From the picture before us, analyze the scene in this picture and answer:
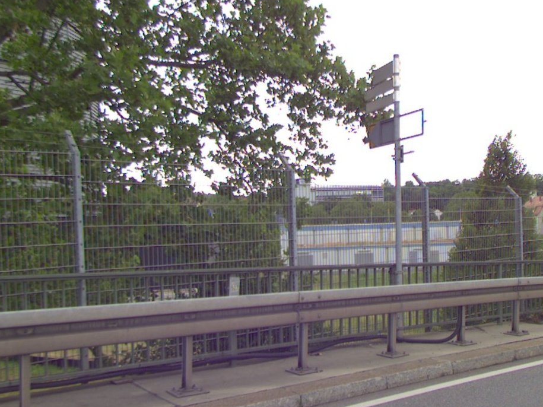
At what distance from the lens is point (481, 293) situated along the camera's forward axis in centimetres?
757

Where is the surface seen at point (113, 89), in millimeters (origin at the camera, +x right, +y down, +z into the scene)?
(-2021, -1405, 7893)

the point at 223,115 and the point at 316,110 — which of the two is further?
the point at 223,115

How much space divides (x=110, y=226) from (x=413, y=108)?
156 inches

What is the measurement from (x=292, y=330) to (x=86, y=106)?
13.7 ft

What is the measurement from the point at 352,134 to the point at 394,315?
506cm

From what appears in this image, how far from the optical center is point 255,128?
32.7 ft

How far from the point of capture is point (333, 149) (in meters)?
10.4

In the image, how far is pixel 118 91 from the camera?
7727 millimetres

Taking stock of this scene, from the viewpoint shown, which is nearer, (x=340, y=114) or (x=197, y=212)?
(x=197, y=212)

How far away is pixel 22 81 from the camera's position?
8.68 meters

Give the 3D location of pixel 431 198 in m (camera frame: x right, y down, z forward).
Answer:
(2.40, -0.08, 8.66)

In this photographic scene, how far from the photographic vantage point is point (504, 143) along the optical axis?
546 inches

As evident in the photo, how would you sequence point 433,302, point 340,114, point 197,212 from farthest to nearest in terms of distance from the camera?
point 340,114 > point 197,212 > point 433,302

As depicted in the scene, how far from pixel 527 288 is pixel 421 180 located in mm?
2173

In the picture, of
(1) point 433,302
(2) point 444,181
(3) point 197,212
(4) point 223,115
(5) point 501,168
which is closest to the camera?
(1) point 433,302

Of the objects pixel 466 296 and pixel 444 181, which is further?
pixel 444 181

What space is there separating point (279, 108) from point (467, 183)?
12.0 ft

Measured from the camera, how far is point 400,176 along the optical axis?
7.61 meters

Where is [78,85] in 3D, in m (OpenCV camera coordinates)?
(-2.33, -1.38, 7.51)

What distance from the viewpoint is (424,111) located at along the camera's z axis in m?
7.20

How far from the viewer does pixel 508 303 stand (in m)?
9.22

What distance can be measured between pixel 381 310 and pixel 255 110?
4.73 meters
